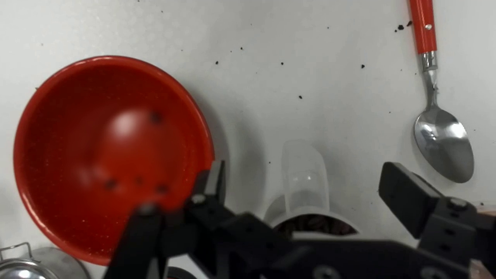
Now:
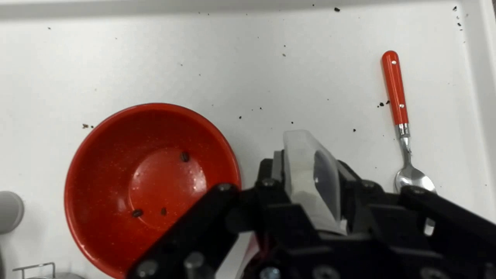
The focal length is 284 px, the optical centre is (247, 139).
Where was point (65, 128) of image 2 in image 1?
[16, 93]
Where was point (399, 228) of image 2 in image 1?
on the gripper
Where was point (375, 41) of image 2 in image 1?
out of view
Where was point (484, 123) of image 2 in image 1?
out of view
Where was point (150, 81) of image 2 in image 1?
[101, 25]
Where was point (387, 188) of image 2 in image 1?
[405, 138]
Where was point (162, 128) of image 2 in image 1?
[119, 85]
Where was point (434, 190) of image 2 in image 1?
[466, 137]
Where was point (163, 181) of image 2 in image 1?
[134, 147]
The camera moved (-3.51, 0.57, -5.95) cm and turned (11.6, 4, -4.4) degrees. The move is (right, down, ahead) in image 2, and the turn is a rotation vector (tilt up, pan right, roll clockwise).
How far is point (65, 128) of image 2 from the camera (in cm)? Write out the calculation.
Same point in image 1: (16, 93)
Lens distortion: small
With the camera's turn undone = (16, 93) rotated by (-11.6, -4, 4.4) degrees = (-12, 131)
Shift in x = -12 - 65 = -77 px
Pixels from centre = -12 - 247 = -259 px
Depth = (focal length × move right - pixels from centre × move ahead) / shift = (284 × (-3.51) - (-259) × (-5.95)) / (-77) = (-996.84 - 1541.05) / (-77) = -2537.89 / (-77) = 33.0 cm
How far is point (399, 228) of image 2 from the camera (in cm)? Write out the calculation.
Same point in image 1: it moves with the camera, so can't triangulate
Depth ≈ 9.3 cm
